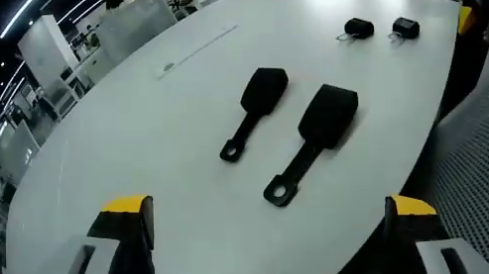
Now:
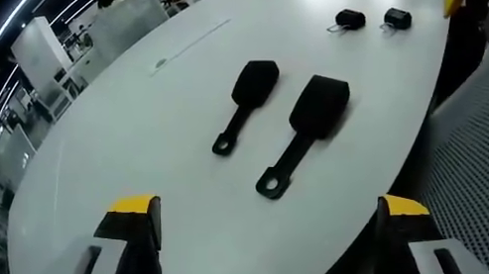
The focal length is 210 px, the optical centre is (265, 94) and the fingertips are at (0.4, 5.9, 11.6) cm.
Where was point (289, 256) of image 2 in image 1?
[294, 262]
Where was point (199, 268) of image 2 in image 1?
[203, 272]
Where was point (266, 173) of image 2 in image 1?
[274, 181]
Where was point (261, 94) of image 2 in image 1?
[269, 102]
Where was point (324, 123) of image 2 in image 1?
[333, 132]
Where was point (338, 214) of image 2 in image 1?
[344, 221]
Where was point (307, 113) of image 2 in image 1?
[315, 122]
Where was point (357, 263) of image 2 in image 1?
[362, 271]
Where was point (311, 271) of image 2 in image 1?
out of view
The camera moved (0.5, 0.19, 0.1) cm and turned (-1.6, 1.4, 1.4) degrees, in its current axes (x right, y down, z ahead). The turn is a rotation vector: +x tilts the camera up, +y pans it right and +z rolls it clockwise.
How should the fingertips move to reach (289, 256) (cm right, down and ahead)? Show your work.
In image 1: (294, 262)
Lens distortion: too large to triangulate
Depth ≈ 14.4 cm
Right of the camera ≈ 2.1 cm
Down from the camera ≈ 14.3 cm
From the fingertips = (right, down, depth) − fingertips = (2.1, 14.3, 14.4) − (0.4, 5.9, 11.6) = (1.7, 8.4, 2.8) cm
Is that point where the fingertips would close? no
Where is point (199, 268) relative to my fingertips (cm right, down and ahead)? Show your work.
In image 1: (203, 272)
Lens distortion: too large to triangulate
Depth ≈ 14.9 cm
Right of the camera ≈ -6.6 cm
Down from the camera ≈ 17.5 cm
From the fingertips = (right, down, depth) − fingertips = (-6.6, 17.5, 14.9) − (0.4, 5.9, 11.6) = (-7.0, 11.6, 3.3) cm
Is that point where the fingertips would close? no
